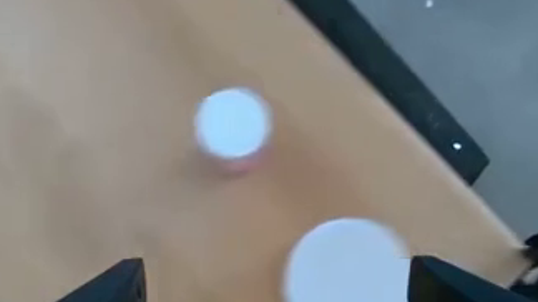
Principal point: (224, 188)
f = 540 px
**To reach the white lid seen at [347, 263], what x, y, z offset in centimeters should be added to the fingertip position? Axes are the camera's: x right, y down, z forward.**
[2.9, 0.8, 8.0]

